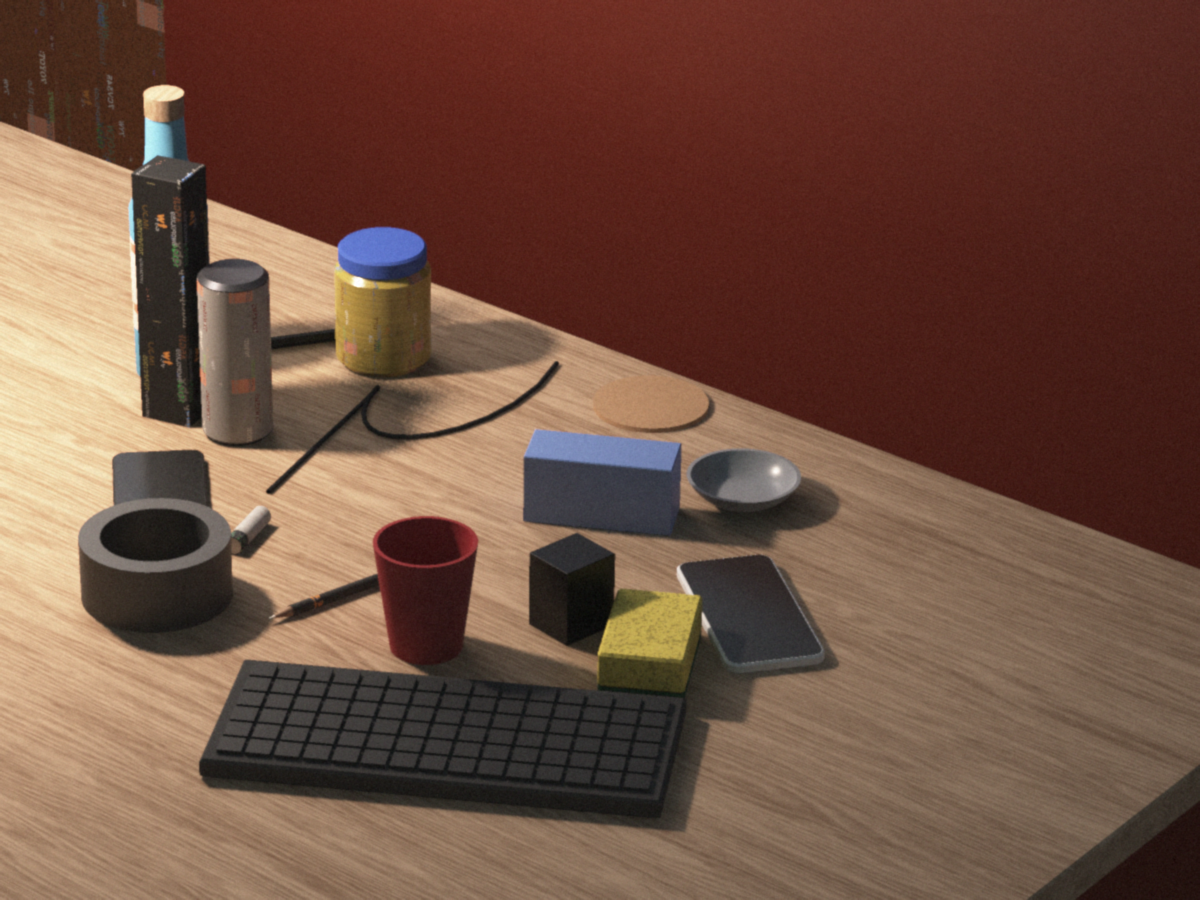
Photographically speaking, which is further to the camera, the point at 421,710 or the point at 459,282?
the point at 459,282

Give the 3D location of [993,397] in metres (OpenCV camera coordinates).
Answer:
(0.321, -0.043, 3.234)

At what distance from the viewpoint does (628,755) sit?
8.436 feet

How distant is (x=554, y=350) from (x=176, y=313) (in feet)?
1.072

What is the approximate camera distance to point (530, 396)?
305.1 cm

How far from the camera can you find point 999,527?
2.878m

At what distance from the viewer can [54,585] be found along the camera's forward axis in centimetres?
278.4

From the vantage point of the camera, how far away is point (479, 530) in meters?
2.863

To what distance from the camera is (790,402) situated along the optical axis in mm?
3379

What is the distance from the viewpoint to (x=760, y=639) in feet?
8.910

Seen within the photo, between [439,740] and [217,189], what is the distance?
127.7cm

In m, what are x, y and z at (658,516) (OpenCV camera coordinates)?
(0.042, 0.048, 2.853)

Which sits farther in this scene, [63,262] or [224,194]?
[224,194]

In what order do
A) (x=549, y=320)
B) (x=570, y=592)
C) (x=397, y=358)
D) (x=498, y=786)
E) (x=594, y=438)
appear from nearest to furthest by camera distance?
(x=498, y=786)
(x=570, y=592)
(x=594, y=438)
(x=397, y=358)
(x=549, y=320)

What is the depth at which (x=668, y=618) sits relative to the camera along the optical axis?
8.830 feet

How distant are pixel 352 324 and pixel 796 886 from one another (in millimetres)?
763

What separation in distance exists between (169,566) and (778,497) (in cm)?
45.5
